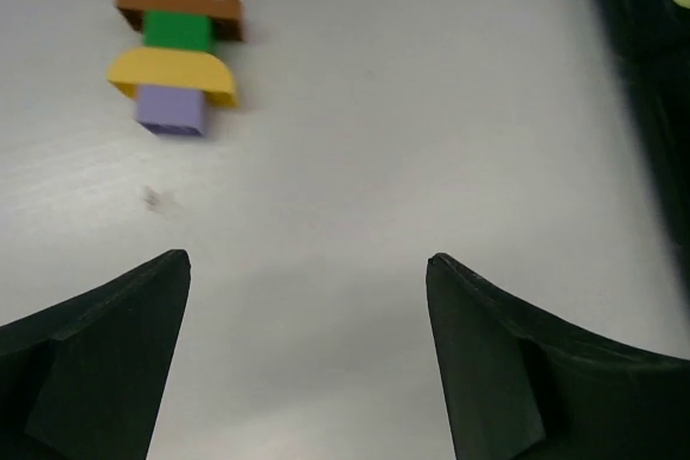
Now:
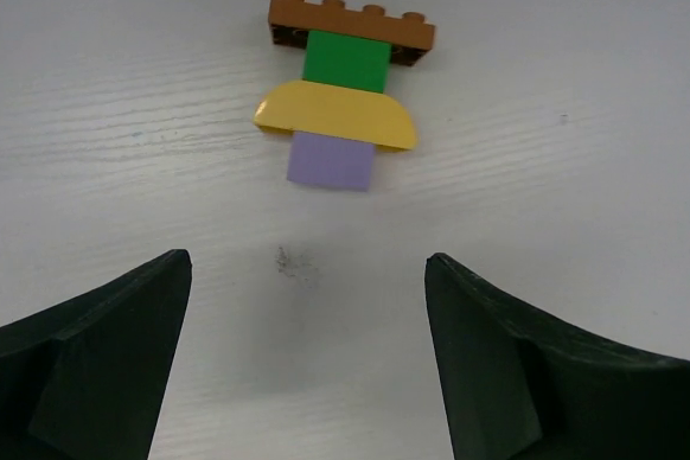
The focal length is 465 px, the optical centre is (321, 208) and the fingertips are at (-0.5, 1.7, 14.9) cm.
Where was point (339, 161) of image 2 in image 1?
[175, 105]
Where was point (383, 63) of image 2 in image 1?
[207, 31]
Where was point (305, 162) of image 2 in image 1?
[149, 107]
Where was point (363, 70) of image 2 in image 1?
[190, 37]
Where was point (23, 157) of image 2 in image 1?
out of view
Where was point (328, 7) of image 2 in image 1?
out of view
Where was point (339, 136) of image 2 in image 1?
[173, 86]
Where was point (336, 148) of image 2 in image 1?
[171, 95]
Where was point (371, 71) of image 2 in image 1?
[197, 37]
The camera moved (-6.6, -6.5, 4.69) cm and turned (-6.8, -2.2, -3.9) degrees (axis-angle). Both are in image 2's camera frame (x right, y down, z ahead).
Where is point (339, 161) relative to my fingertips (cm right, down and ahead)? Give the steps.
Match in image 1: (175, 105)
Lens distortion: small
Corrected for the turn = (175, 105) rotated by (6.8, 2.2, 3.9) degrees = (199, 37)
Disparity in x = 199 - 339 = -140 px
Pixels from centre = 199 - 321 = -122 px
Depth = (focal length × move right - pixels from centre × move ahead) / disparity = (465 × (-6.6) - (-122) × 4.69) / (-140) = (-3069 - (-572.18)) / (-140) = -2496.82 / (-140) = 17.8 cm
Right of the camera = (x - centre x) × depth / focal length = (339 - 321) × 17.8 / 465 = 0.7 cm
Down from the camera = (y - centre y) × depth / focal length = (161 - 208) × 17.8 / 465 = -1.8 cm
Offset = (right, down, depth) - fingertips = (0.7, -1.8, 17.8) - (-0.5, 1.7, 14.9) = (1.2, -3.5, 2.9) cm
Between the fingers? no
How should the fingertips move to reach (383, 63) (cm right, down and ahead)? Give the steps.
Match in image 1: (207, 31)
Lens distortion: small
Corrected for the turn = (207, 31) rotated by (6.8, 2.2, 3.9) degrees = (235, -41)
Disparity in x = 235 - 383 = -148 px
Pixels from centre = 235 - 321 = -86 px
Depth = (focal length × move right - pixels from centre × move ahead) / disparity = (465 × (-6.6) - (-86) × 4.69) / (-148) = (-3069 - (-403.34)) / (-148) = -2665.66 / (-148) = 18.0 cm
Right of the camera = (x - centre x) × depth / focal length = (383 - 321) × 18.0 / 465 = 2.4 cm
Down from the camera = (y - centre y) × depth / focal length = (63 - 208) × 18.0 / 465 = -5.6 cm
Offset = (right, down, depth) - fingertips = (2.4, -5.6, 18.0) - (-0.5, 1.7, 14.9) = (2.9, -7.3, 3.1) cm
Between the fingers? no
